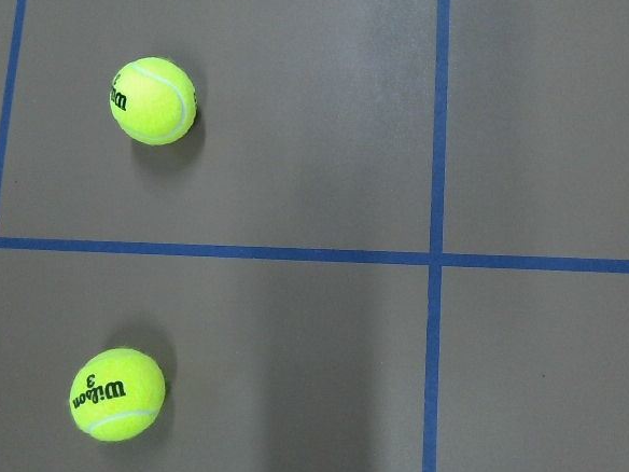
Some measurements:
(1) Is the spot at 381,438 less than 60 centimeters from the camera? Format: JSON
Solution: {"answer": true}
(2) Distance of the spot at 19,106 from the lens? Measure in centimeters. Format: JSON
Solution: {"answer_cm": 47.4}
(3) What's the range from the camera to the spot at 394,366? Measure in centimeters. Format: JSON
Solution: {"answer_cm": 39.0}
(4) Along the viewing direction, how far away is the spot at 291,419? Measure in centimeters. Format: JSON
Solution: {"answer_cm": 39.8}
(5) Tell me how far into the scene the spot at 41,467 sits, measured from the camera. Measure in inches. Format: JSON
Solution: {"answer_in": 16.9}
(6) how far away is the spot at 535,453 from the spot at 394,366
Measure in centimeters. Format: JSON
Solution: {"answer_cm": 12.0}
